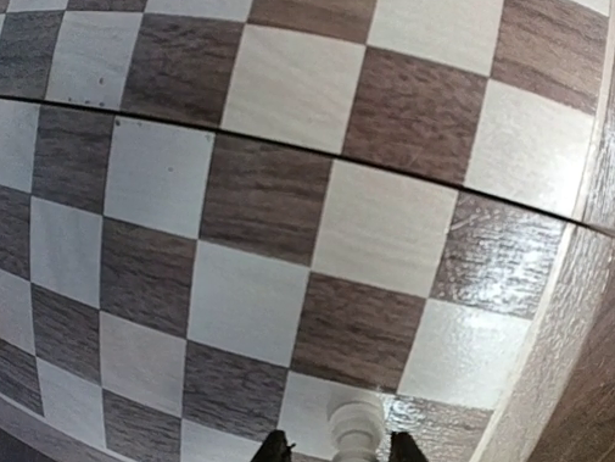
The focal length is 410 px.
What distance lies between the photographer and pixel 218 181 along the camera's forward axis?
3.99 inches

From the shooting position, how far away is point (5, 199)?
11.3cm

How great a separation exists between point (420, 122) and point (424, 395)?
73 mm

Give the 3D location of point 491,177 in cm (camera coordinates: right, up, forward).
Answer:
(4.4, 1.3, 9.2)

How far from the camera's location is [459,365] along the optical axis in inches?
4.00

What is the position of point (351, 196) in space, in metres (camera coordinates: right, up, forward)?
(0.010, 0.008, 0.097)

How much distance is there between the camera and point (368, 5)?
0.088 m

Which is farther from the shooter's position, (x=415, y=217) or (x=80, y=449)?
(x=80, y=449)

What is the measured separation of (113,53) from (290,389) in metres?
0.107

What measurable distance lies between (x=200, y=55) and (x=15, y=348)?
12.5cm

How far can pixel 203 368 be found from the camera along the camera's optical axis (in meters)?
0.113

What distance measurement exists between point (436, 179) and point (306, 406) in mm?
72

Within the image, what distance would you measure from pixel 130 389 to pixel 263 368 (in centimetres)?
4.8

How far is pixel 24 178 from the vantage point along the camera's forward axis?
110 mm

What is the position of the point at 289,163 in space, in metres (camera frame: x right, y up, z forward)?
(-0.004, 0.016, 0.098)

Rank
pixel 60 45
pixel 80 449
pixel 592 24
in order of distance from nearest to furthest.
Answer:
pixel 592 24 < pixel 60 45 < pixel 80 449

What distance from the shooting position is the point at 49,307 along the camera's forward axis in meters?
0.118

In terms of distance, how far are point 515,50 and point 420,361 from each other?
0.084m

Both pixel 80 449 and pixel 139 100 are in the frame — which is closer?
pixel 139 100

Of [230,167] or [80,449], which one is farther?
[80,449]

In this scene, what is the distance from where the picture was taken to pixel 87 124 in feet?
0.341

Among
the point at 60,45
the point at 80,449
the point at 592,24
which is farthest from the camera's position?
the point at 80,449

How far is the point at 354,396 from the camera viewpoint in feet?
0.353
